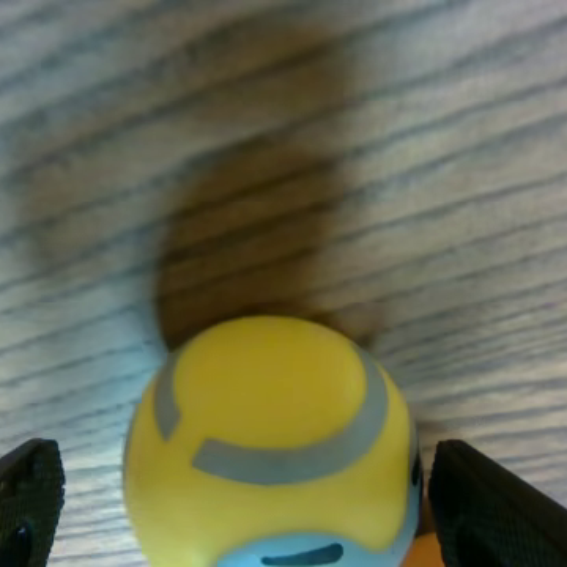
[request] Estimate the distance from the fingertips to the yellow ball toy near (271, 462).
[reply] Close to 1.8 cm.
